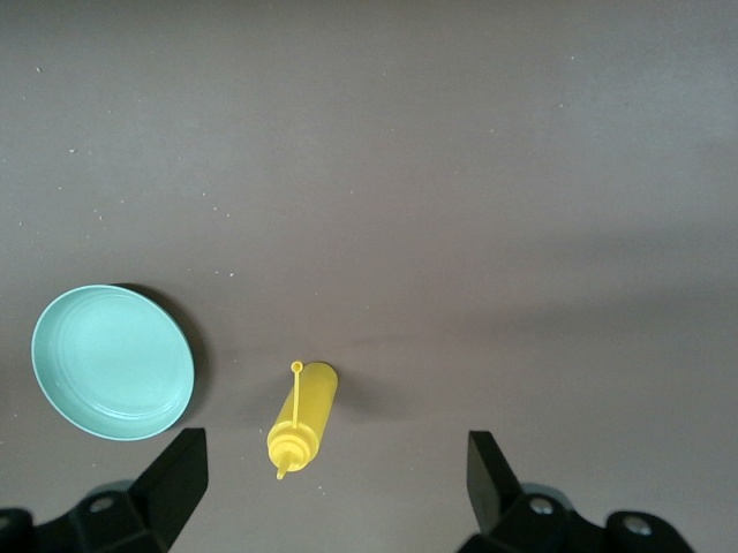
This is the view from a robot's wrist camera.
1. How far to the left or right of where the gripper is pointing is the yellow squeeze bottle?
left: 1.3 in
2. The yellow squeeze bottle — how far ahead of the fingertips along the approach axis?
3.9 in
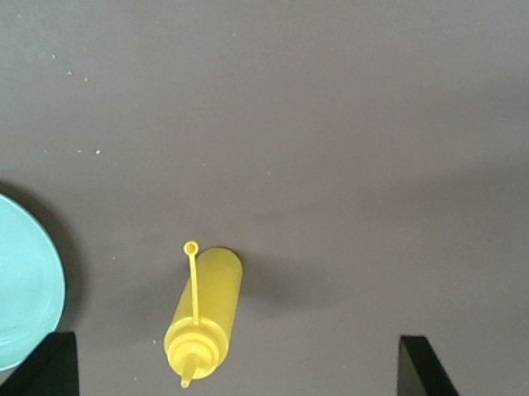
3. How far to the left or right of where the gripper is pointing is the yellow squeeze bottle?
left: 1.8 in
4. The yellow squeeze bottle — how far ahead of the fingertips along the approach axis?
8.3 in
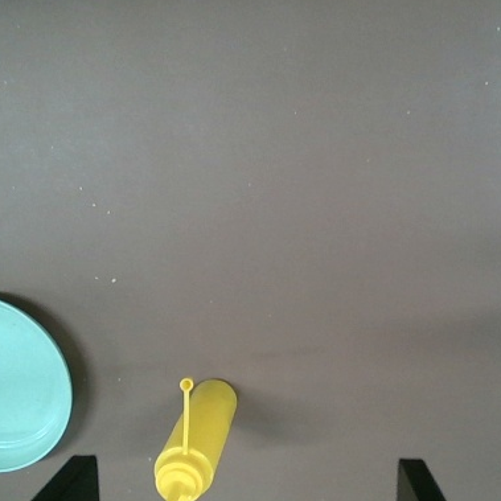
5. How far to the left or right of where the gripper is pointing is the yellow squeeze bottle?
left: 1.5 in
6. The yellow squeeze bottle — how far ahead of the fingertips along the approach axis?
3.5 in
